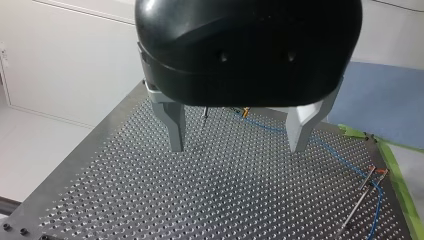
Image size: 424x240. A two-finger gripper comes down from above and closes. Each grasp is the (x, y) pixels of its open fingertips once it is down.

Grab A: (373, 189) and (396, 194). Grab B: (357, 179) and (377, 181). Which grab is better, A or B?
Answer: B

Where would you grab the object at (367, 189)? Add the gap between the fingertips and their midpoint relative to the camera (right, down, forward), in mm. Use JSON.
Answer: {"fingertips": [[358, 169], [381, 187]], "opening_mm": 53, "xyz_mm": [304, 96, 602]}

